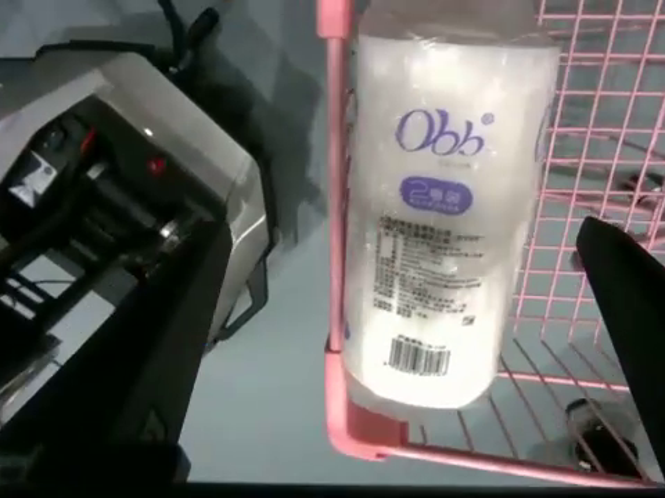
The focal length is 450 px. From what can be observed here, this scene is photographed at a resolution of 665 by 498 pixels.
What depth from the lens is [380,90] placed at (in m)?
0.159

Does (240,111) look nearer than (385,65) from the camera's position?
No

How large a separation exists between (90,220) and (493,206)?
0.771 m

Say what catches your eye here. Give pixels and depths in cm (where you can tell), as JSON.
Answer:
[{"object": "white roll pack", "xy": [439, 208], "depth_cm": 16.3}, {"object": "pink cart", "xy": [333, 277]}]

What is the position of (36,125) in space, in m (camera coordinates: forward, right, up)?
(0.702, -0.435, 0.184)

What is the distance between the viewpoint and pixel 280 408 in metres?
1.185

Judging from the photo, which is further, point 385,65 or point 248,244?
point 248,244

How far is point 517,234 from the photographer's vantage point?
0.555ft

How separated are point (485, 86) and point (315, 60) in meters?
0.678

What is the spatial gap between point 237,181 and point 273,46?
24.8 cm

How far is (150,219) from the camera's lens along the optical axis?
79.1cm

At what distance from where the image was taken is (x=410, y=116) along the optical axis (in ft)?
0.509

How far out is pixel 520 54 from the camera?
141mm

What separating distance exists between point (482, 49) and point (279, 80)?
2.317 feet

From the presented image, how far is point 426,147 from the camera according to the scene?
157mm

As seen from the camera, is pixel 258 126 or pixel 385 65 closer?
pixel 385 65

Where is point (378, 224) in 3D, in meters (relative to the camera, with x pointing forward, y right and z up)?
(0.180, 0.019, 0.010)

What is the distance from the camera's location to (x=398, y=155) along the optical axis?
0.536 feet
